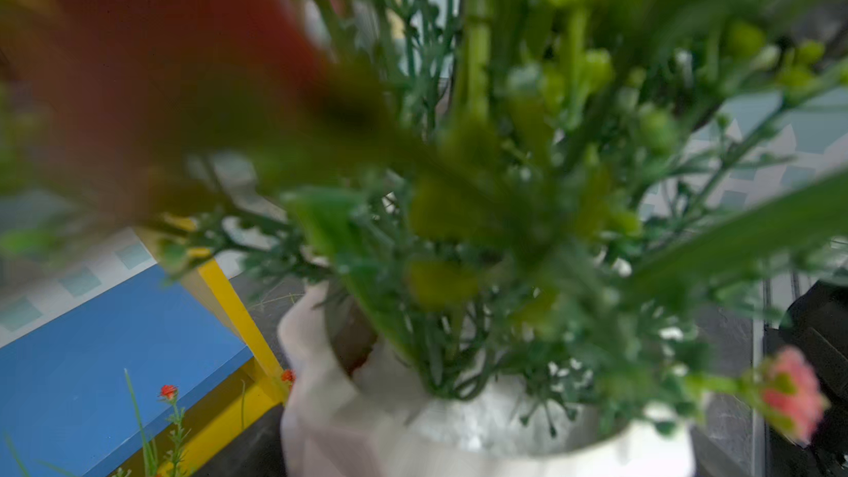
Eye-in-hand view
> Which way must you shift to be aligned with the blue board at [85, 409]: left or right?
Left
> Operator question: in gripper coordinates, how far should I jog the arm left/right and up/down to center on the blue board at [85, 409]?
Left: 10.4 inches and down: 4.9 inches
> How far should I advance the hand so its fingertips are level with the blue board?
Approximately 3.9 inches
